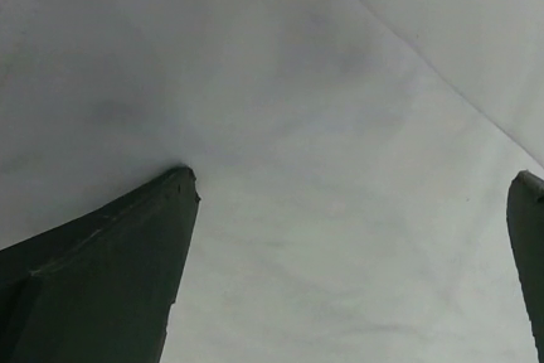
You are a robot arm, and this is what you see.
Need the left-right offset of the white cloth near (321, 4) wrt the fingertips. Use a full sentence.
Compared with the fingertips, the white cloth near (321, 4) sits off to the side by 0.7 centimeters to the left.

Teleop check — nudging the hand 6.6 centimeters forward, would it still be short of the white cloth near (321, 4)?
no

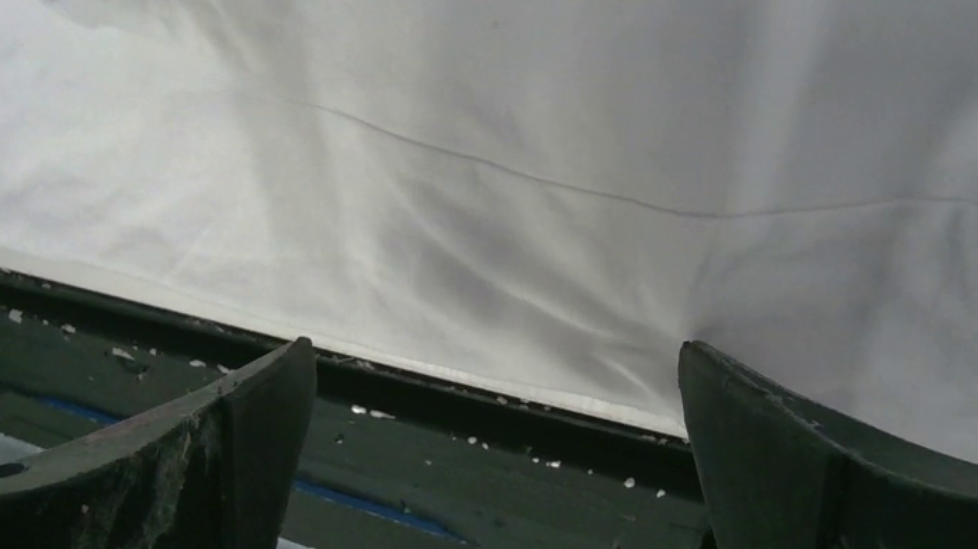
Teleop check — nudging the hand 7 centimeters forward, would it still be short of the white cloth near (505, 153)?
no

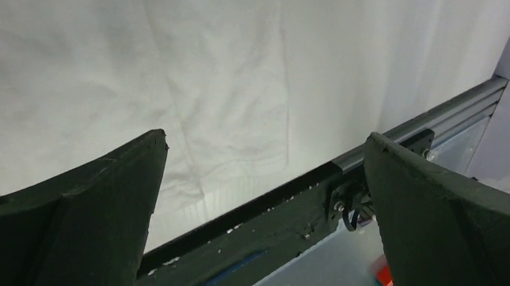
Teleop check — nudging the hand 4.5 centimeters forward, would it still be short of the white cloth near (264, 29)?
yes

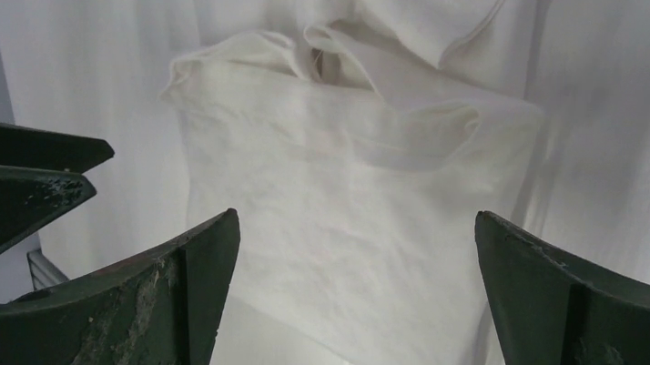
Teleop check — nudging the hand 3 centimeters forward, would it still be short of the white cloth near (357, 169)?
yes

